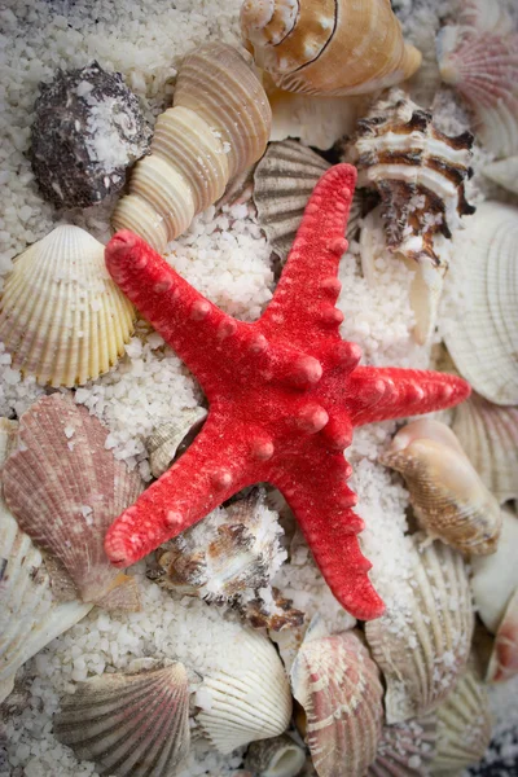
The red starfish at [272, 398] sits 21.8 centimeters from the camera.
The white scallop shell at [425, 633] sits 24.7 centimeters from the camera.
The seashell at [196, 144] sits 21.6 centimeters from the camera.
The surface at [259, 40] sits 21.5 centimeters from the camera.
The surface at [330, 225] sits 22.7 centimeters from the camera.
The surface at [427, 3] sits 25.5 centimeters from the camera.
